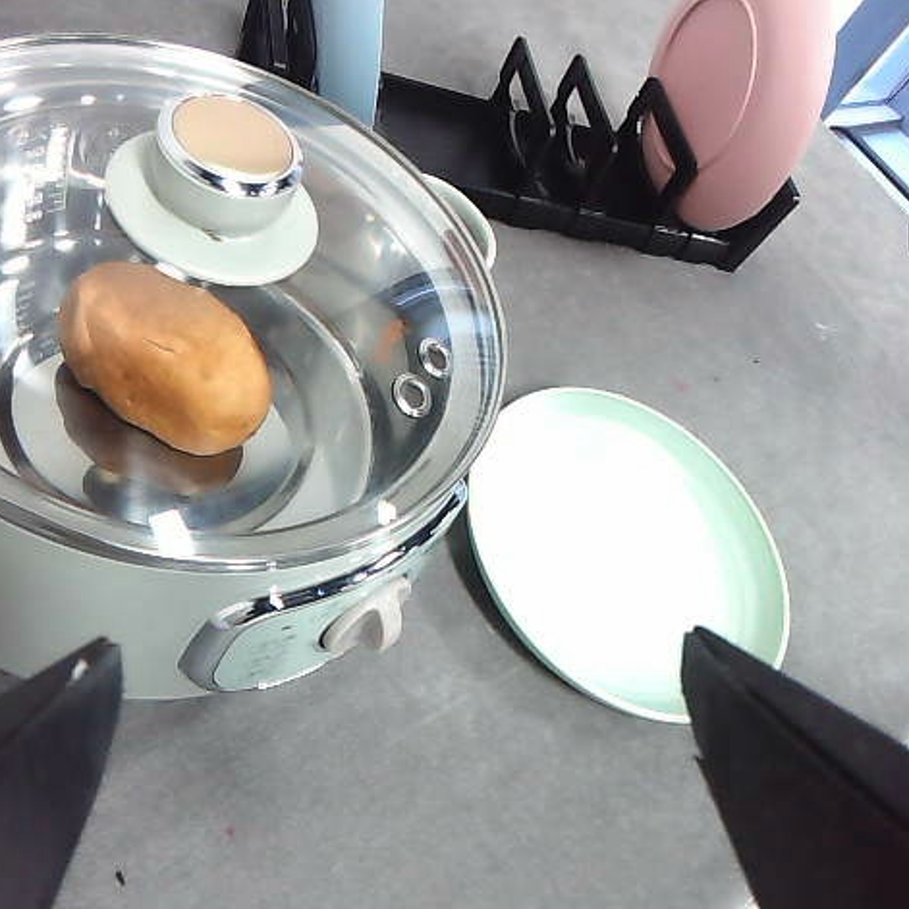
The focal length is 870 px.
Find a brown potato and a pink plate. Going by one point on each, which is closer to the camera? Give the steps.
Brown potato: at (165, 356), depth ≈ 34.0 cm
Pink plate: at (734, 91), depth ≈ 59.9 cm
Depths: 34.0 < 59.9
Answer: brown potato
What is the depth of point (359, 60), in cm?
48.1
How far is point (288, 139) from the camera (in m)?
0.290
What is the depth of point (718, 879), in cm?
42.1
